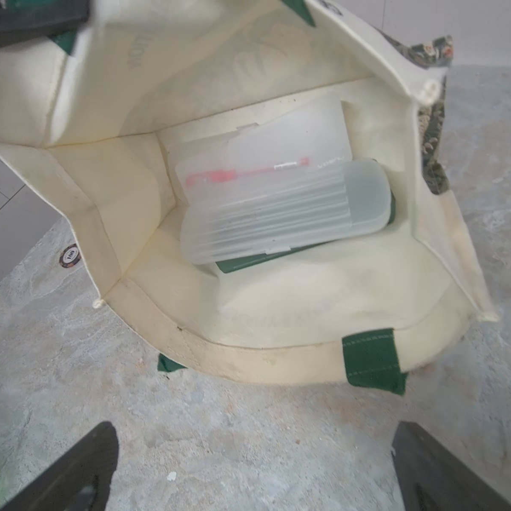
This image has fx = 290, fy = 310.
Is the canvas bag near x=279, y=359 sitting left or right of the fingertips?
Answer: right
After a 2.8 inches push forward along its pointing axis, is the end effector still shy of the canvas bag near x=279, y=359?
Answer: yep
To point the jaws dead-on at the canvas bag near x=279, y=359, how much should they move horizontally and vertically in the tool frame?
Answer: right by 0.7 inches; down by 3.7 inches
